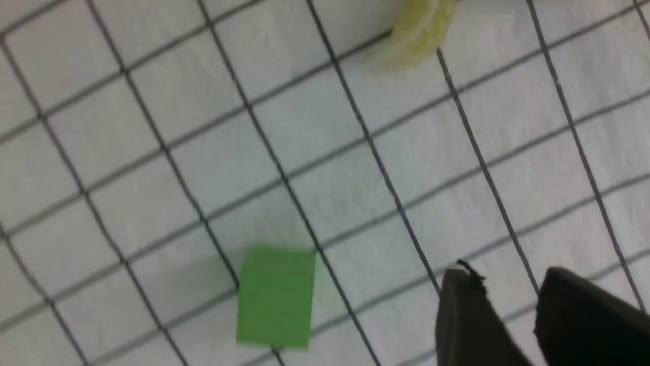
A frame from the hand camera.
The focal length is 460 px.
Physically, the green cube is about 0.046m in length.
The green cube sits 0.203m from the camera.
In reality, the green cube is 0.032m wide.
